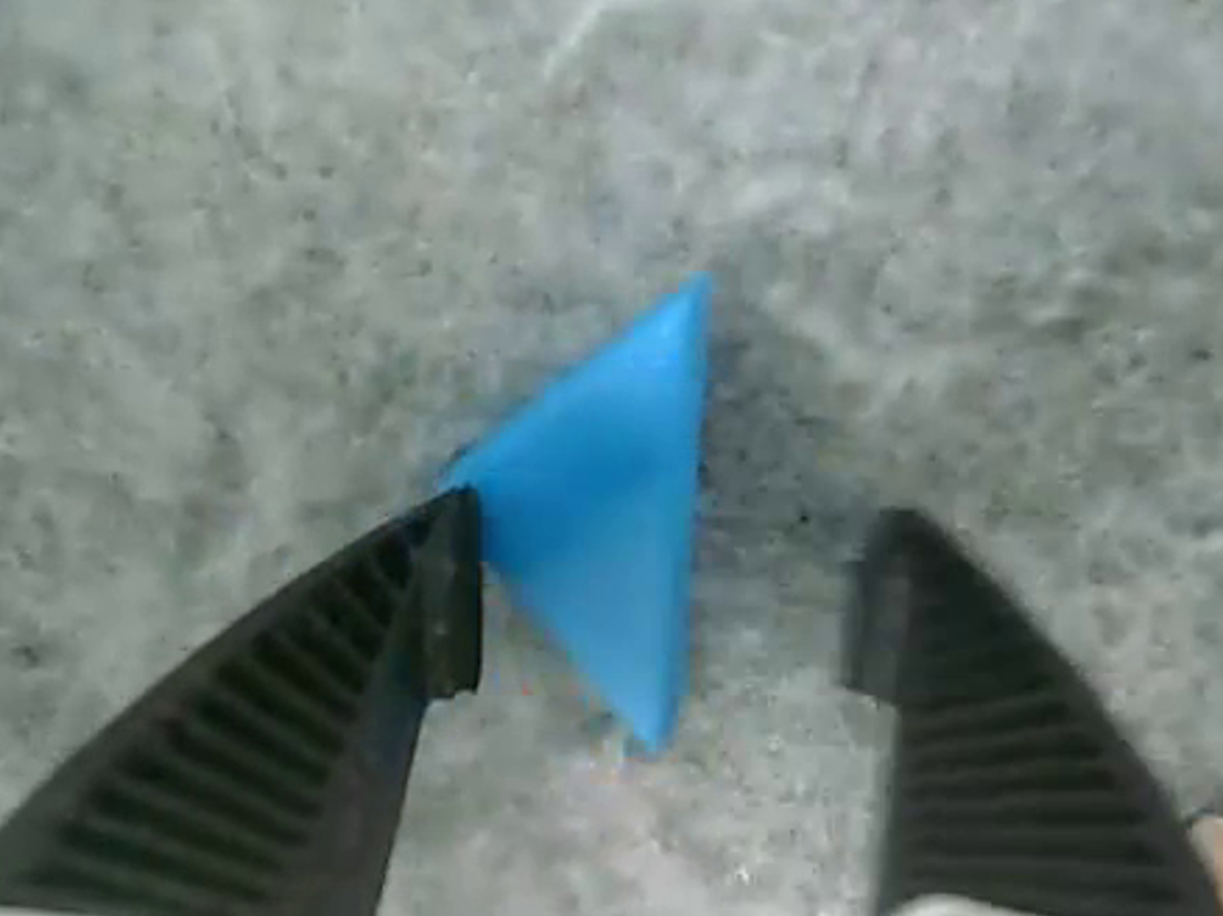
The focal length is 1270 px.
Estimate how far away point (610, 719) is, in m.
0.14
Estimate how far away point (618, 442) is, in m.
0.12
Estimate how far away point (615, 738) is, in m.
0.14
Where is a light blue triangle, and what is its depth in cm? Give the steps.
Location: (584, 478)
Endpoints: (480, 499), (694, 513)
Size in pixels = sqrt((694 - 480)^2 + (513 - 499)^2) = 214 px
Real size ≈ 2.1 cm
Depth = focal length * real size / size in pixels = 1270 * 2.1 / 214 = 12.5 cm
